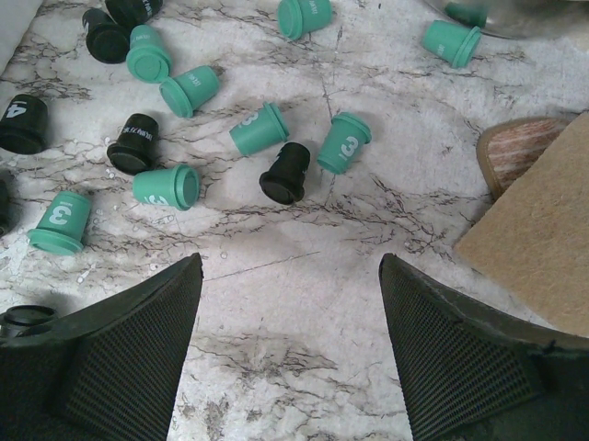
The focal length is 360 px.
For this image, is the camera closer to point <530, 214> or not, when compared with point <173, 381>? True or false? false
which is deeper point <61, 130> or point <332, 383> point <61, 130>
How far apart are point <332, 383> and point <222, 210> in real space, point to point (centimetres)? 15.8
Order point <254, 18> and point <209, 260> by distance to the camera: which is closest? point <209, 260>
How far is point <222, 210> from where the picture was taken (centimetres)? 29.5
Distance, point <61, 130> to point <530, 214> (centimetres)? 38.8
